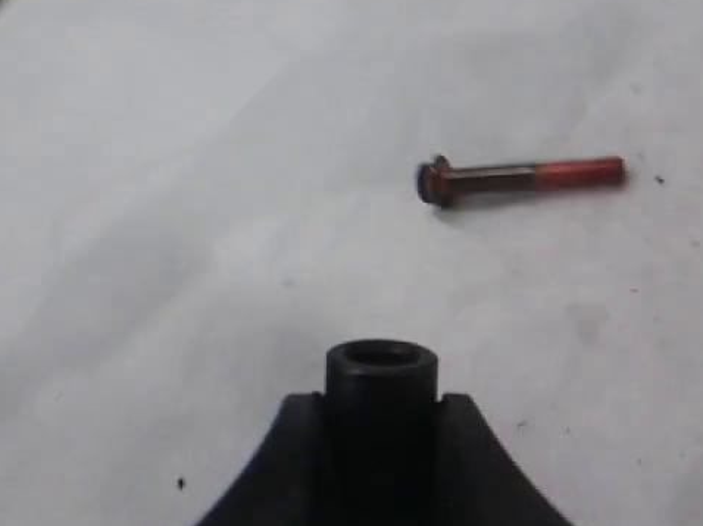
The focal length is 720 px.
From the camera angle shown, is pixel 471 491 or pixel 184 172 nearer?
pixel 471 491

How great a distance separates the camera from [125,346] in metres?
0.30

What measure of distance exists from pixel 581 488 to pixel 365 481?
0.374ft

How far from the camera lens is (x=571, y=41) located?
10.78 inches

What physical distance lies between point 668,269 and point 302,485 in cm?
16.5

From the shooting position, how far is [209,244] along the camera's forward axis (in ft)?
1.02

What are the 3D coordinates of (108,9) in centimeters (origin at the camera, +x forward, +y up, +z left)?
(44.7, 15.5, 14.8)

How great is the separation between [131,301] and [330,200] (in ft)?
0.33

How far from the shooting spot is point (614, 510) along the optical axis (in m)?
0.19

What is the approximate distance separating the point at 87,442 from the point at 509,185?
190 millimetres

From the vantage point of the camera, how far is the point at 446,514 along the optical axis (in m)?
0.09

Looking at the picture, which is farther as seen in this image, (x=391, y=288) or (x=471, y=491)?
(x=391, y=288)

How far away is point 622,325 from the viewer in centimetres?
21.3

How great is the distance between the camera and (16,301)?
0.35m

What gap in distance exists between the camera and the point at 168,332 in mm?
298

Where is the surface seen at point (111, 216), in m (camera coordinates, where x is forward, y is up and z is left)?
(0.351, 0.022, 0.115)

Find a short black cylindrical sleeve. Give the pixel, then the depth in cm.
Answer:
[378,484], 10.5 cm
